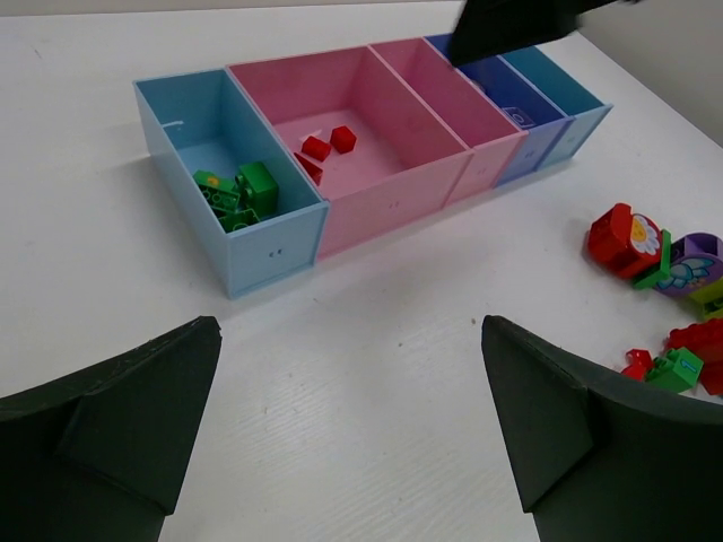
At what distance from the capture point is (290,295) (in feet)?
1.116

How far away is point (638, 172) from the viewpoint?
0.556 meters

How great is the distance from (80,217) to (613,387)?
1.219 feet

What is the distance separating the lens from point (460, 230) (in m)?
0.422

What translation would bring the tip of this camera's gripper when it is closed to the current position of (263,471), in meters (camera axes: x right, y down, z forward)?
(-0.055, 0.101, 0.117)

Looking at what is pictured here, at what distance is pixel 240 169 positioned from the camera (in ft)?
1.170

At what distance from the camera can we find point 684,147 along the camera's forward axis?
622 millimetres

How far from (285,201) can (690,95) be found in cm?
71.4

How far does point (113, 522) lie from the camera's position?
0.090 m

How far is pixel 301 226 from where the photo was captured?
0.994 feet

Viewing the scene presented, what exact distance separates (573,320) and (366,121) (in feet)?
0.940

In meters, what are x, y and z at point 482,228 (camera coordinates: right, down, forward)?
(0.115, -0.048, 0.432)

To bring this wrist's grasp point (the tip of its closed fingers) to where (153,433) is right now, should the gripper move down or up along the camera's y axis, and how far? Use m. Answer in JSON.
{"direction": "down", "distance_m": 0.021}

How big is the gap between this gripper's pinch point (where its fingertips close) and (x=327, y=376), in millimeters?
170

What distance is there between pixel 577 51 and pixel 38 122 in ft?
2.489

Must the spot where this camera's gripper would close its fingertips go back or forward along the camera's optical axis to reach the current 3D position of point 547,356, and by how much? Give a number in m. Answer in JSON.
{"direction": "back", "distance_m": 0.047}

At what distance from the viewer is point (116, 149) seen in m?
0.381

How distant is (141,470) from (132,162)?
1.132 feet

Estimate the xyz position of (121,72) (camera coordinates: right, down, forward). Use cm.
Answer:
(-24.3, -20.4, 43.6)

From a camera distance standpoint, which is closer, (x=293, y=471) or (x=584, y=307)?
(x=293, y=471)

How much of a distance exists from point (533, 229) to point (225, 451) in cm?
34.9

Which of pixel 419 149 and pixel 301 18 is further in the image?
pixel 301 18

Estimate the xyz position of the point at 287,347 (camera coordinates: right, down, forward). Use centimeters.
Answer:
(-5.5, 5.0, 31.5)

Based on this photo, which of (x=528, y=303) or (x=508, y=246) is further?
(x=508, y=246)

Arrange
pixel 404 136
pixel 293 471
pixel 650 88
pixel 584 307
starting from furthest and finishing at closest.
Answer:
1. pixel 650 88
2. pixel 404 136
3. pixel 584 307
4. pixel 293 471

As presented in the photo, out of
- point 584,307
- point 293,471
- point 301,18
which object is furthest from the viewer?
point 301,18

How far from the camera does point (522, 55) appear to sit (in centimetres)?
53.7
